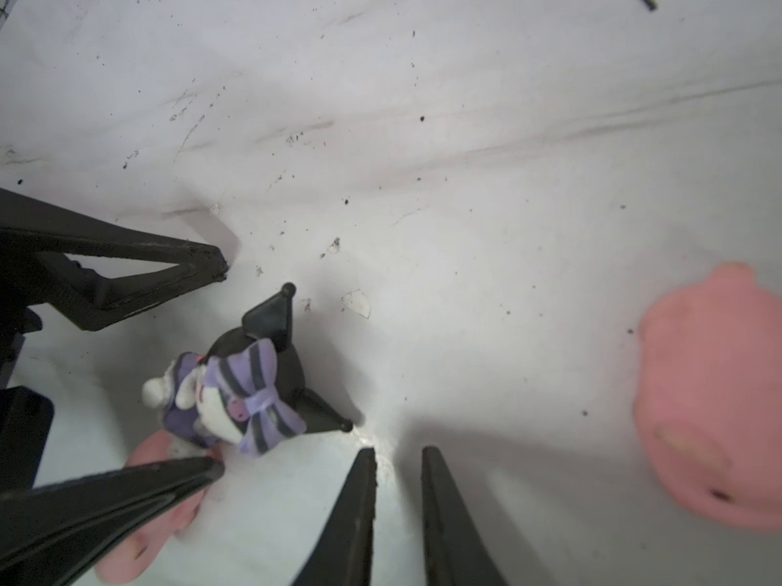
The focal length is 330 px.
- Is the pink plastic pig seen at x=737, y=418 left or right of the robot hand?
- right
- In the robot's wrist image, does the tool tip move up or down to aim at the pink plastic pig seen at x=737, y=418?
- up
